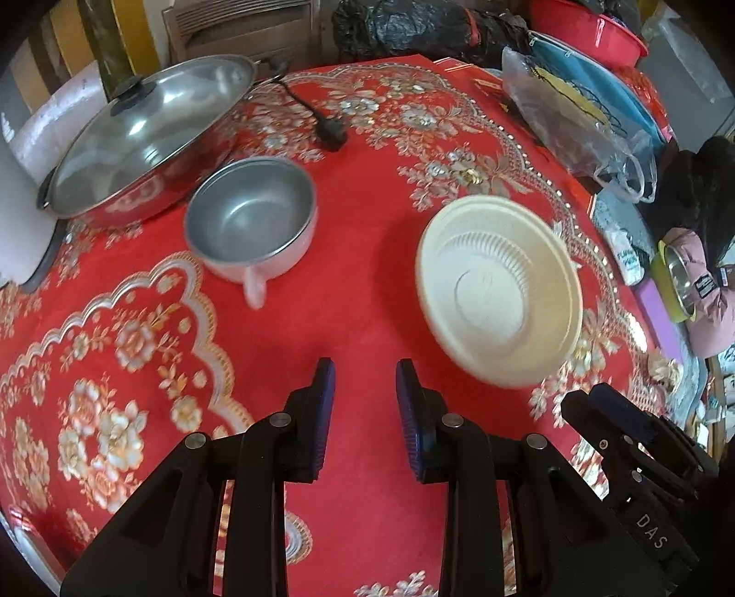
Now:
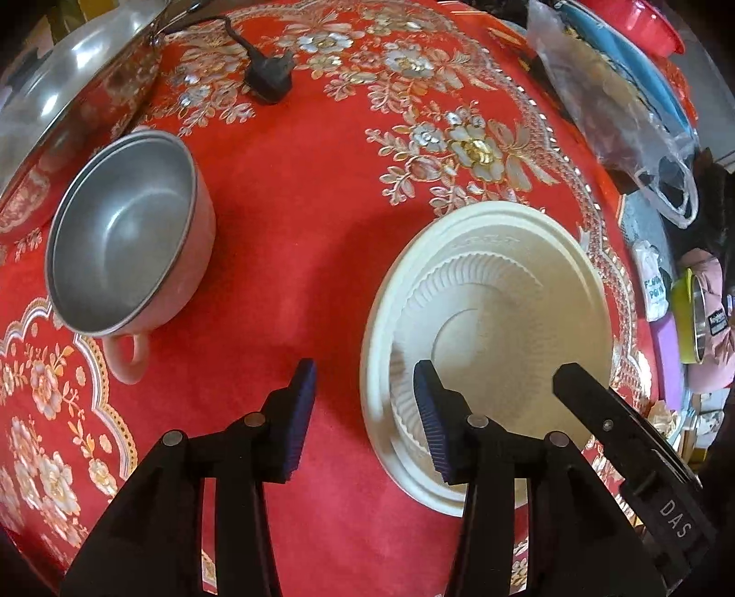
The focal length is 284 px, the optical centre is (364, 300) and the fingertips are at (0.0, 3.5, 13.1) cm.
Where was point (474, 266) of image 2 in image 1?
[474, 242]
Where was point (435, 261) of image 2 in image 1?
[446, 237]
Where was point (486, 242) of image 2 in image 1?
[480, 224]
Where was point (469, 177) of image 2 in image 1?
[466, 193]
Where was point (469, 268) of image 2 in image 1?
[471, 243]
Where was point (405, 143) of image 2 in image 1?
[423, 175]
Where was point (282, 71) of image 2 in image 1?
[341, 128]
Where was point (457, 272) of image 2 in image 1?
[463, 246]
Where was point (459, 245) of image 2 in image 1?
[461, 225]
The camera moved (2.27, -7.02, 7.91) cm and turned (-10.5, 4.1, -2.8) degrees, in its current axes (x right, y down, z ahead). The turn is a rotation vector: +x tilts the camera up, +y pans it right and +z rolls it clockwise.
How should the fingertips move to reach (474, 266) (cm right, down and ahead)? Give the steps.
In image 1: (474, 242)
Lens distortion: small
With the camera's turn undone = (474, 242) rotated by (10.5, -4.1, 2.8) degrees = (460, 193)
Disparity in y = 193 − 266 = -73 px
Pixels from centre = 193 − 300 = -107 px
Depth = (focal length × move down − pixels from centre × move ahead) ÷ disparity = (284 × (-7.02) − (-107) × 7.91) ÷ (-73) = (-1993.68 − (-846.37)) ÷ (-73) = -1147.31 ÷ (-73) = 15.7 cm
Right of the camera ≈ 6.4 cm
Down from the camera ≈ -2.0 cm
From the fingertips = (right, down, depth) − fingertips = (6.4, -2.0, 15.7) − (0.0, 3.5, 13.1) = (6.4, -5.5, 2.6) cm
Between the fingers? no
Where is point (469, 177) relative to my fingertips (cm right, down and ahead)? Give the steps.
In image 1: (466, 193)
Lens distortion: large, but it has little effect on this depth
With the camera's turn undone = (466, 193) rotated by (10.5, -4.1, 2.8) degrees = (458, 137)
Disparity in y = 137 − 177 = -40 px
Pixels from centre = 137 − 300 = -163 px
Depth = (focal length × move down − pixels from centre × move ahead) ÷ disparity = (284 × (-7.02) − (-163) × 7.91) ÷ (-40) = (-1993.68 − (-1289.33)) ÷ (-40) = -704.35 ÷ (-40) = 17.6 cm
Right of the camera ≈ 7.3 cm
Down from the camera ≈ -8.5 cm
From the fingertips = (right, down, depth) − fingertips = (7.3, -8.5, 17.6) − (0.0, 3.5, 13.1) = (7.3, -12.0, 4.5) cm
Between the fingers? no
